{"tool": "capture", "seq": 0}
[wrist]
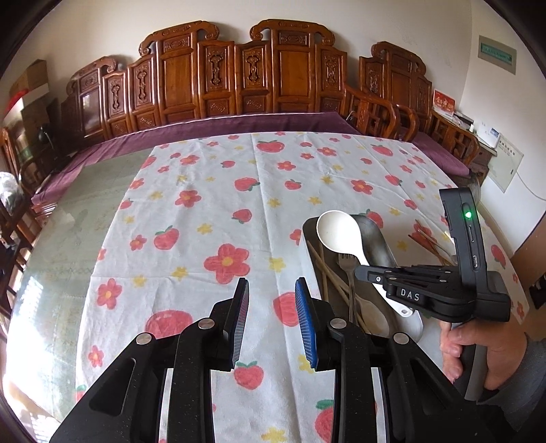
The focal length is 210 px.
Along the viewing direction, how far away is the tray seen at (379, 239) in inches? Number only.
11.4

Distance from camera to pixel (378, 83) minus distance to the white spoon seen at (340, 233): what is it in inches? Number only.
30.6

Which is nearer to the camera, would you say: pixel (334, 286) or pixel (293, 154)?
pixel (334, 286)

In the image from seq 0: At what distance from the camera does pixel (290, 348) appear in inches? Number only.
9.0

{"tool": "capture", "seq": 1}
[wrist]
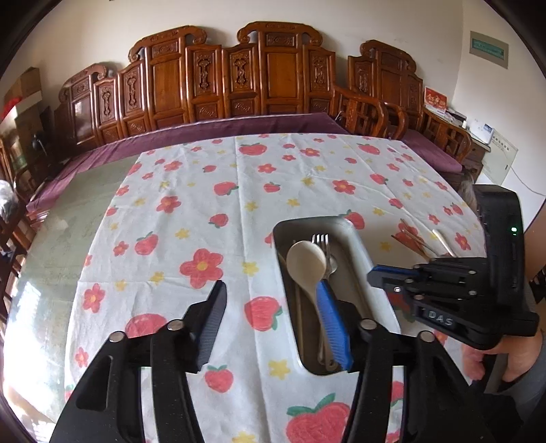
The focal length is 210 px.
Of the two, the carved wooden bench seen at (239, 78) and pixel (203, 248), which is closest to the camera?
pixel (203, 248)

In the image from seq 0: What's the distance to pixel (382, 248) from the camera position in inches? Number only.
11.0

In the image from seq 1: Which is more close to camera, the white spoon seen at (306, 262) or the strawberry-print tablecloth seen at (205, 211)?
white spoon

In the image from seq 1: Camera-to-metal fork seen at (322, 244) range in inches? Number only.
11.5

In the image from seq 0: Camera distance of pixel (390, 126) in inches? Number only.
28.8

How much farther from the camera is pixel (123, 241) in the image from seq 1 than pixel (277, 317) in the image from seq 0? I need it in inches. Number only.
3.0

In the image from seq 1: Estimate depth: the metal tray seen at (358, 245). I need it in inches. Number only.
11.0

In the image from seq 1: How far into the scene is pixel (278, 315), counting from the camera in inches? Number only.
10.2

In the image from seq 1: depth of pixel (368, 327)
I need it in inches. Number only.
3.0

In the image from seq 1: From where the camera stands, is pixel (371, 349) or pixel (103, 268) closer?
pixel (371, 349)

